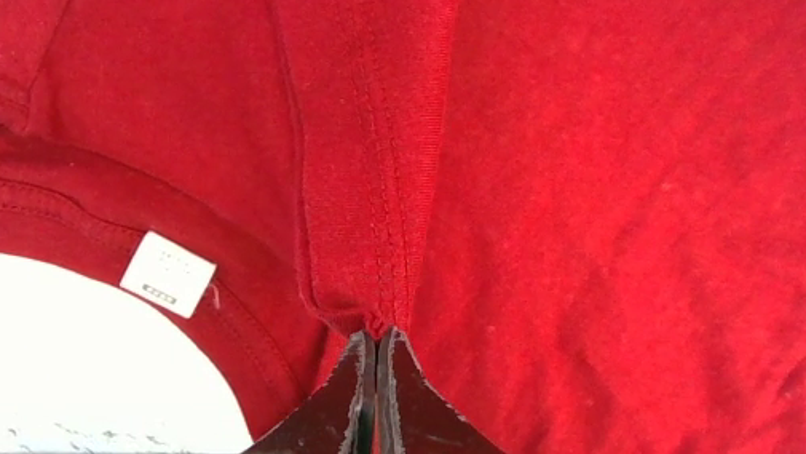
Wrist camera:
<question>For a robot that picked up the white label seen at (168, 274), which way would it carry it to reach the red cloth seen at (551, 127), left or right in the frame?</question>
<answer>right</answer>
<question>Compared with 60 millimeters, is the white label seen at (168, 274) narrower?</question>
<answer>yes</answer>
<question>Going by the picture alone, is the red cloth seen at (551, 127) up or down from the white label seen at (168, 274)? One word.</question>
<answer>up</answer>
